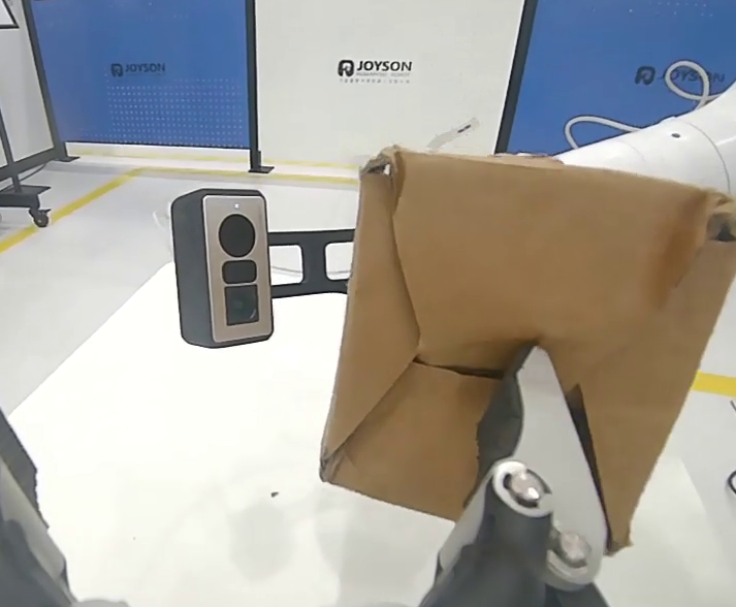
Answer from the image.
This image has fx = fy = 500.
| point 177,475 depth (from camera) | 0.38 meters |
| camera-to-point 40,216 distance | 2.21 meters |
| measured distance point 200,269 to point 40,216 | 2.59 meters |
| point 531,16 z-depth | 2.57 meters |
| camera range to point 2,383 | 1.23 meters |
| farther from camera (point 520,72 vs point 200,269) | point 520,72 |
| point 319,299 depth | 0.64 meters |
